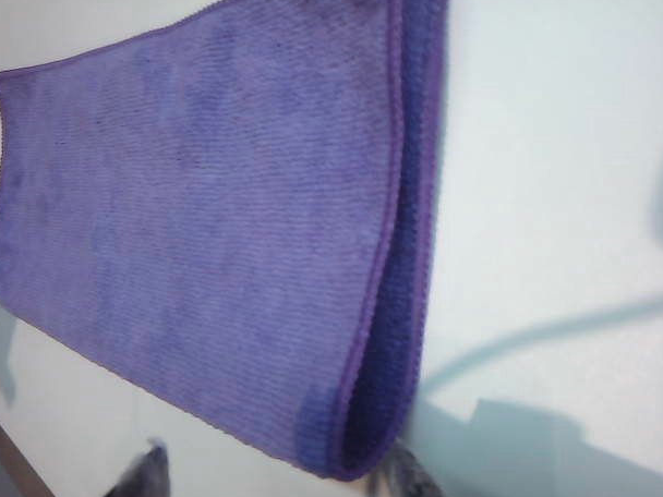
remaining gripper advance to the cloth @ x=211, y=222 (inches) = 4.1
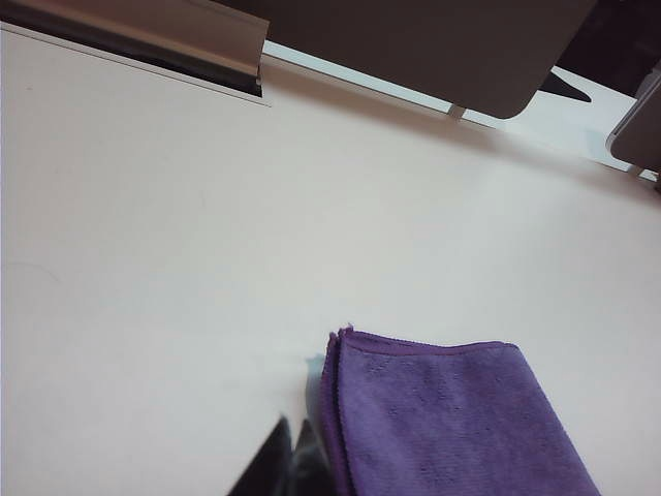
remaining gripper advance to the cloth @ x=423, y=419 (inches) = 4.9
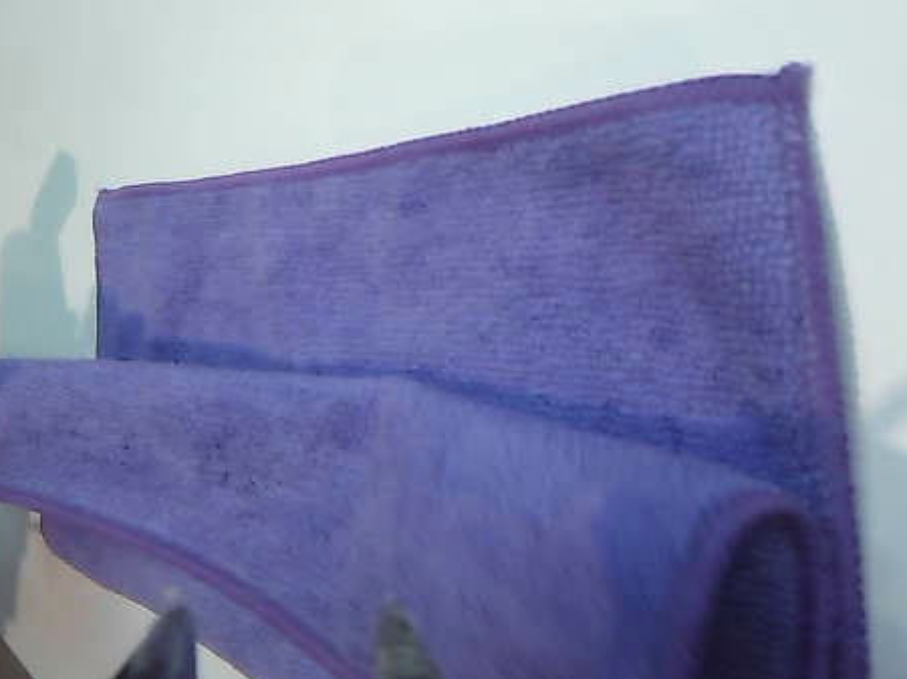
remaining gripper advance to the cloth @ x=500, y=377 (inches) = 3.6
